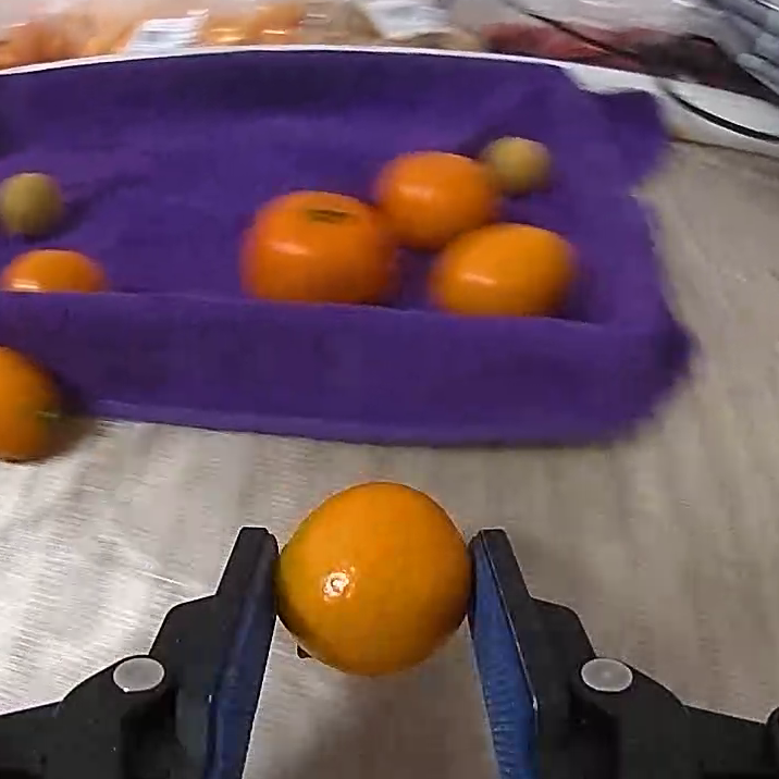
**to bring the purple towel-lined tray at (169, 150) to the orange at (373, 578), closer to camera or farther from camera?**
Closer.

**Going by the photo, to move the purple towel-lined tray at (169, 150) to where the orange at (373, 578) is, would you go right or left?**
Right.

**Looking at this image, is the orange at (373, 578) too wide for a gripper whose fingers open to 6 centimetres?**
No.

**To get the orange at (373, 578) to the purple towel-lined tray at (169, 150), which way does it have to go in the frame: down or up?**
Up.

